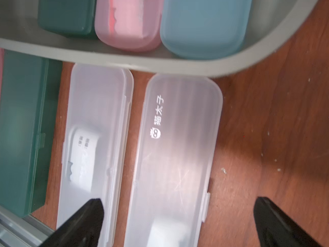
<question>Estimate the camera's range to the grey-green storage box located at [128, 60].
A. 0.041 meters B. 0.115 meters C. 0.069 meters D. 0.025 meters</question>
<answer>B</answer>
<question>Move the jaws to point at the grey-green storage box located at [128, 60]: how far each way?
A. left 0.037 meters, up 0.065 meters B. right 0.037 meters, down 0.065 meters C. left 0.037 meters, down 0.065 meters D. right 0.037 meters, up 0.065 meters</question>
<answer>A</answer>
